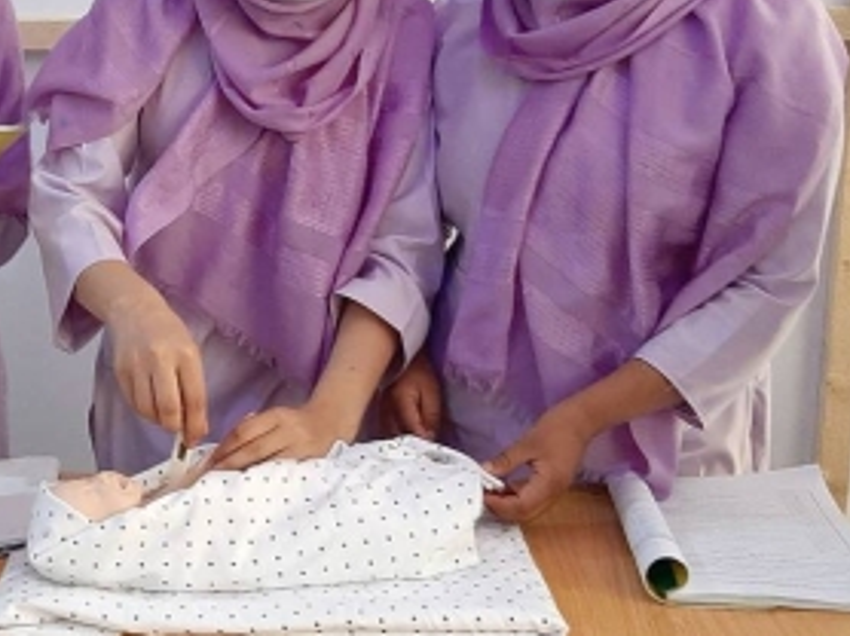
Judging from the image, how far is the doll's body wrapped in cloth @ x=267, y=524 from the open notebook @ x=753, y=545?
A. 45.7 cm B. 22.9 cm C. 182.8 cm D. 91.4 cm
A
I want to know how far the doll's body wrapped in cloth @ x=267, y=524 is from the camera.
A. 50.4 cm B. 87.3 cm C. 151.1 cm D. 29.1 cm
C
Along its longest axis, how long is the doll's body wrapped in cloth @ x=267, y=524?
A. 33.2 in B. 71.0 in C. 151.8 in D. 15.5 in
D
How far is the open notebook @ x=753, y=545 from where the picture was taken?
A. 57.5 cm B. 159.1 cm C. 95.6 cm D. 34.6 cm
B
